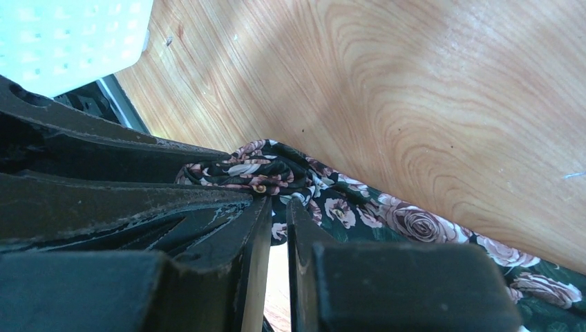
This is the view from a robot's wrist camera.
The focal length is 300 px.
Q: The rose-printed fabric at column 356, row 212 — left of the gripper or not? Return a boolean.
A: False
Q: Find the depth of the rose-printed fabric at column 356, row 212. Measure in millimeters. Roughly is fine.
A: 140 millimetres
